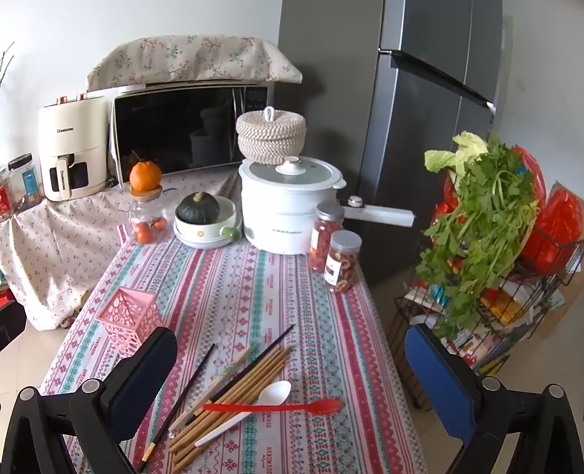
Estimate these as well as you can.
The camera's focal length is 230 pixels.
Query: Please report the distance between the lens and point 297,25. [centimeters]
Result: It's about 78.3 cm away.
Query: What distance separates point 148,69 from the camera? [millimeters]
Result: 494 mm, roughly.
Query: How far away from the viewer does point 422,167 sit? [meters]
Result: Estimated at 0.832 m.
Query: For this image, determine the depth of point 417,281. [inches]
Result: Point 417,281 sits about 25.8 in away.
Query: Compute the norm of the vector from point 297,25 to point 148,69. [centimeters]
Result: I get 62.7 cm.
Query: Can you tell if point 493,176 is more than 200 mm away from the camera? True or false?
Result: True.
